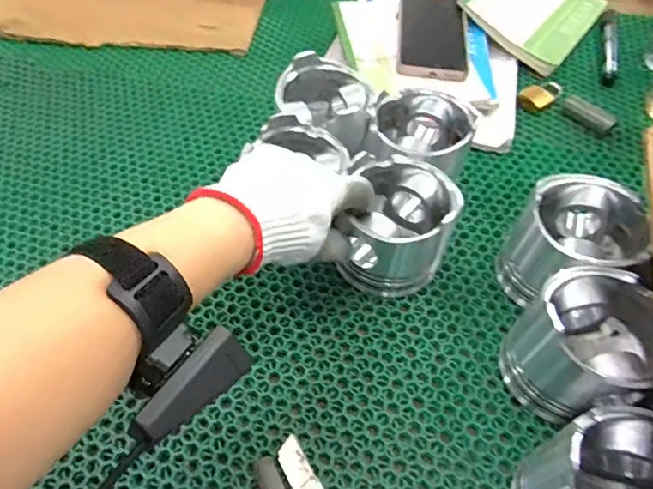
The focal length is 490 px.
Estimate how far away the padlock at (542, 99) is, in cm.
55.6
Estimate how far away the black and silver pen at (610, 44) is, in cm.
60.8
